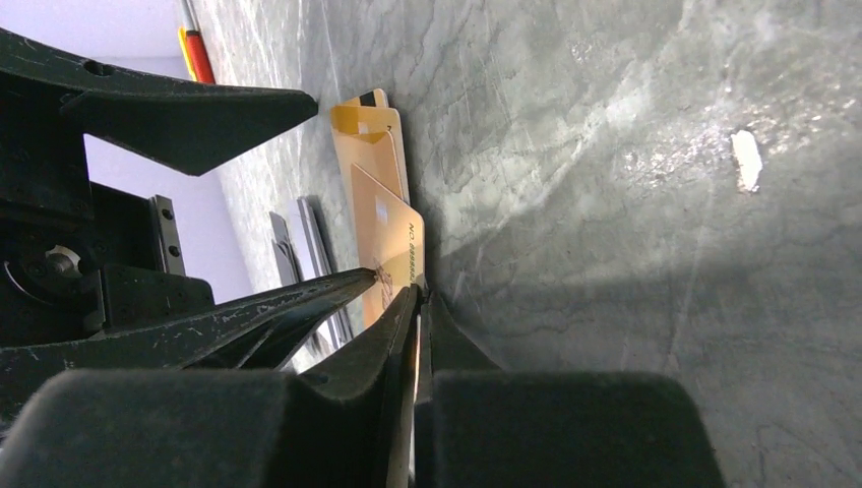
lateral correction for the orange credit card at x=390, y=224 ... left: 0.4 inches
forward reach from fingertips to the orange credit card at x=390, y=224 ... 0.8 inches
